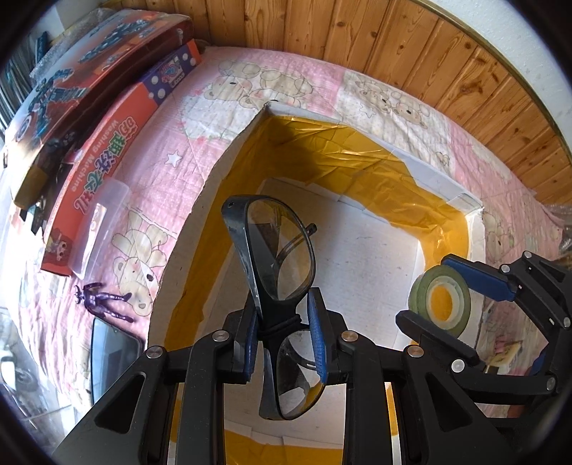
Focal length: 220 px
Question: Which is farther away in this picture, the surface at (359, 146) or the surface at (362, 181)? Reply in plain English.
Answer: The surface at (362, 181) is the farther one.

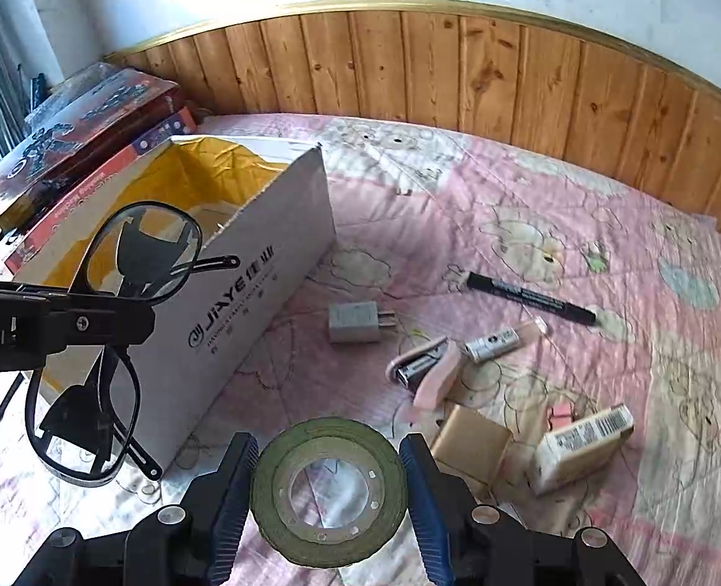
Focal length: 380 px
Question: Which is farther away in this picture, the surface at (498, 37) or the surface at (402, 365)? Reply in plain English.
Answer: The surface at (498, 37) is the farther one.

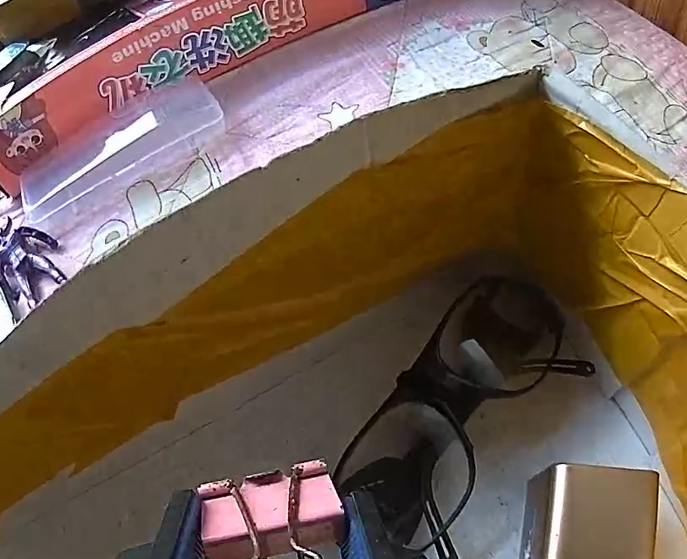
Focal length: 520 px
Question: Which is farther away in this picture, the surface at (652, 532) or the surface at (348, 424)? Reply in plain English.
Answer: The surface at (348, 424) is the farther one.

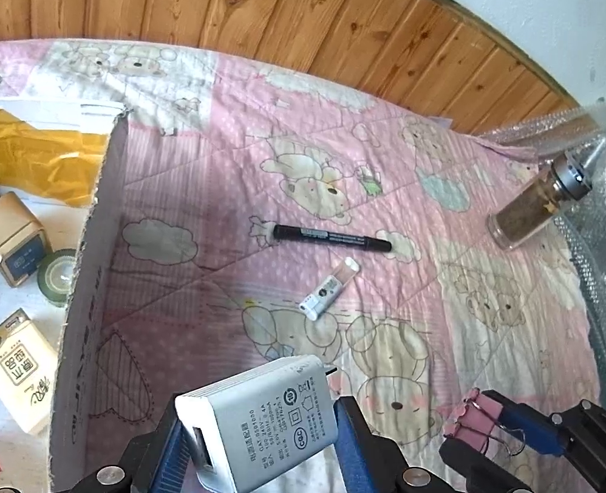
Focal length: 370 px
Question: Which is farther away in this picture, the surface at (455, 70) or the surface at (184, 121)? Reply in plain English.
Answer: The surface at (455, 70) is the farther one.

